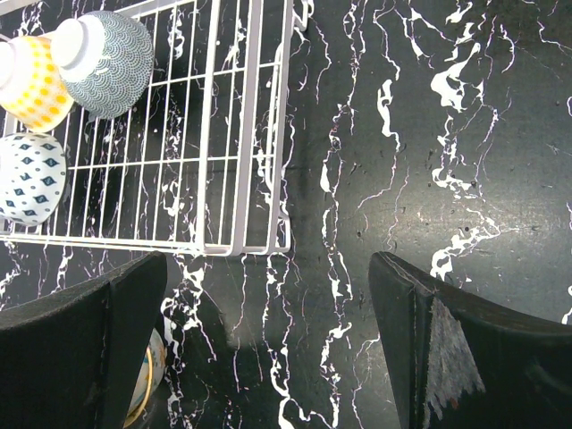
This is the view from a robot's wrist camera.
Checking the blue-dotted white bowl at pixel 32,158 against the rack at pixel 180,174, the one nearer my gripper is the rack.
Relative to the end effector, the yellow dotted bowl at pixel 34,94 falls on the left.
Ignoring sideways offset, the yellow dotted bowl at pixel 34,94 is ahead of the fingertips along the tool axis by 28 cm.
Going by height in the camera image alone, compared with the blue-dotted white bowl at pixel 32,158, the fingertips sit lower.
